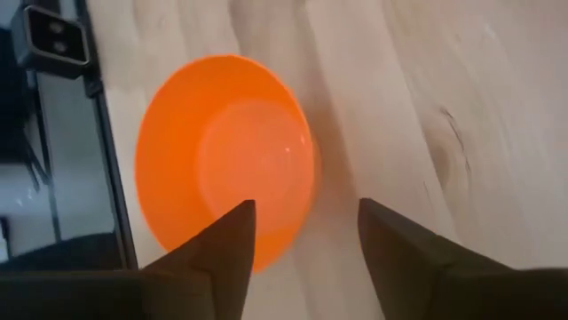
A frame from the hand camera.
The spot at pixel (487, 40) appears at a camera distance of 0.146 metres.
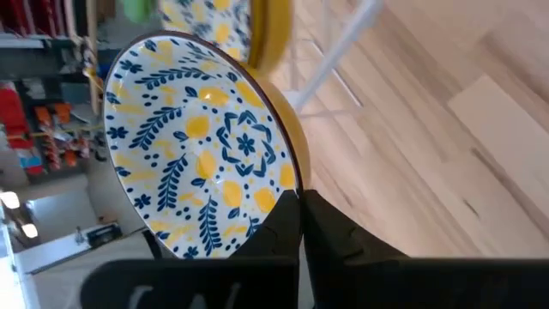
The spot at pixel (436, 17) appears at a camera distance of 0.268 metres.
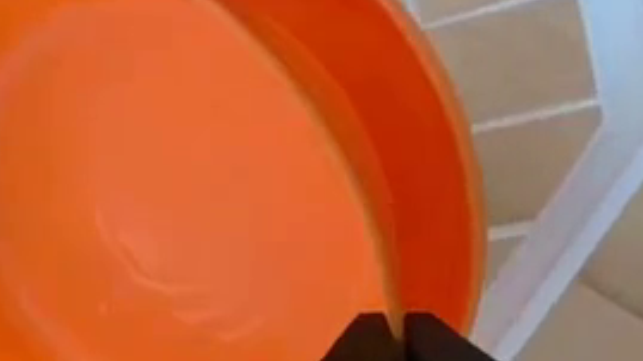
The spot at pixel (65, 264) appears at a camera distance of 0.164 metres.
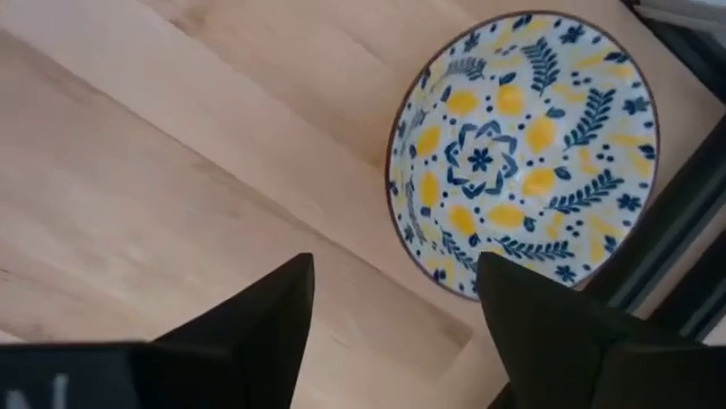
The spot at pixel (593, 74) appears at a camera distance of 0.150 metres.
